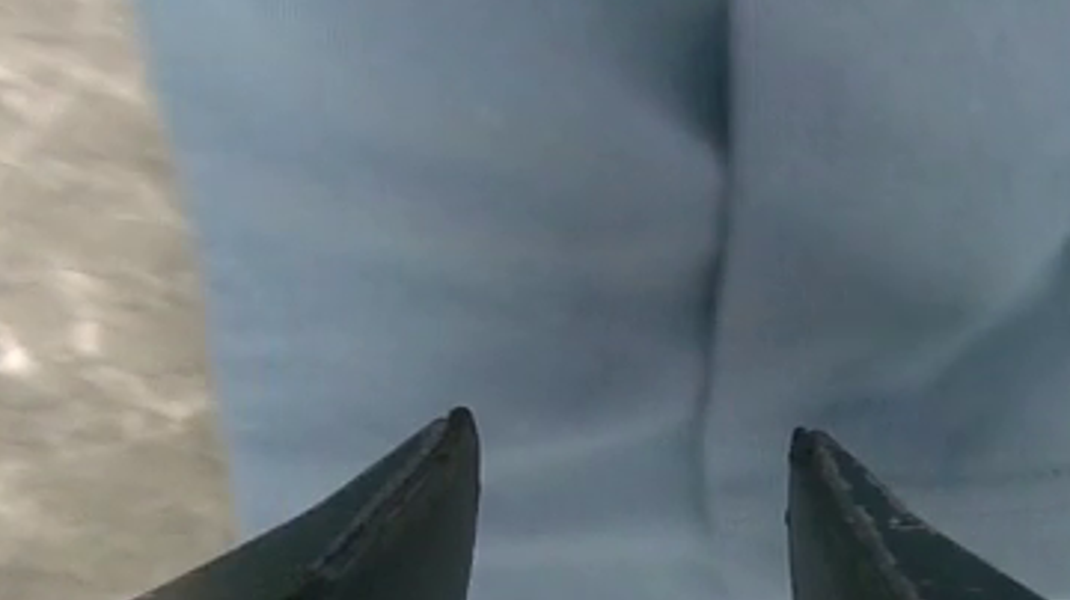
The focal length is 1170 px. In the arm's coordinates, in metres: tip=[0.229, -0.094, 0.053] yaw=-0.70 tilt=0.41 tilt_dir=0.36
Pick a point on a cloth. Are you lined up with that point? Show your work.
Cloth: at (1026, 43)
Spot straight below the gripper: (583, 282)
Offset right in the picture ≈ 0.067 m
Offset up in the picture ≈ 0.038 m
Picture right, in the arm's axes = (cos(yaw), sin(yaw)) = (cos(-0.70), sin(-0.70)) = (0.765, -0.644)
Picture up, in the arm's axes = (-sin(yaw), cos(yaw)) = (0.644, 0.765)
Move = offset right · picture right + offset up · picture up = 0.067 · (0.765, -0.644) + 0.038 · (0.644, 0.765) = (0.076, -0.014) m
Target = tip + move = (0.229, -0.094) + (0.076, -0.014) = (0.305, -0.108) m
Distance to move = √(0.076² + (-0.014)²) = 0.077 m
Lined up (within 0.02 m)? 0.077 ≥ 0.02, so no
